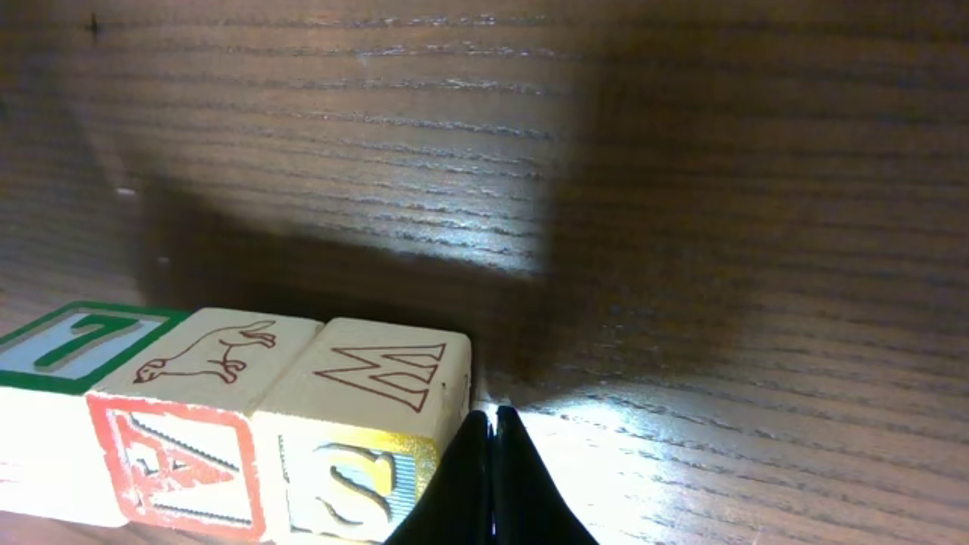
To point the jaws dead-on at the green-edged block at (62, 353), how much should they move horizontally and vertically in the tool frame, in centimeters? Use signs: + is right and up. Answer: [-8.1, 1.7]
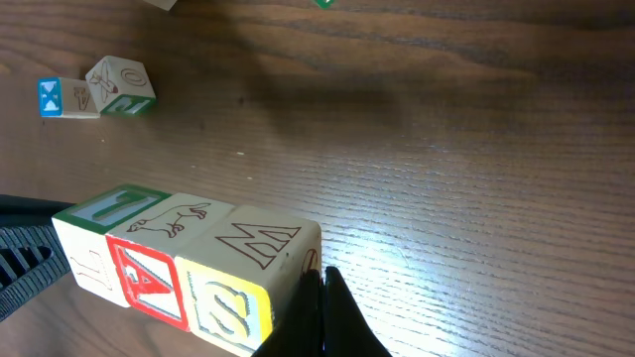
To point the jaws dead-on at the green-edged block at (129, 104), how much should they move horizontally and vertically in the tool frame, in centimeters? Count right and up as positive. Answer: [-13.7, 2.2]
